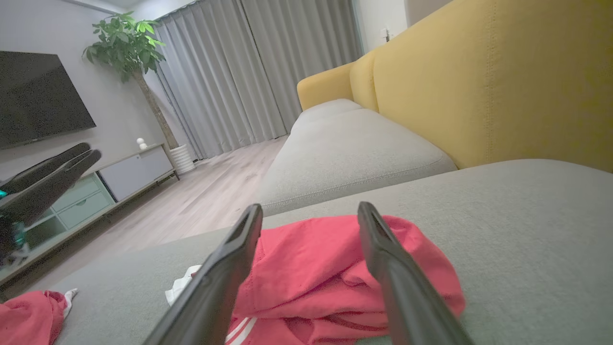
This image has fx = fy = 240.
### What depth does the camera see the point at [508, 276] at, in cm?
approximately 19.9 cm

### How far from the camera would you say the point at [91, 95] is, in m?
approximately 2.406 m

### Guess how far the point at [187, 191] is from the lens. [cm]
approximately 230.8 cm

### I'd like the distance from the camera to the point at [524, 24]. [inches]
approximately 15.3 in

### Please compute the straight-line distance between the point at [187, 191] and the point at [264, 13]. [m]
approximately 2.553 m

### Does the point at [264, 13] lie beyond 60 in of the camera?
yes

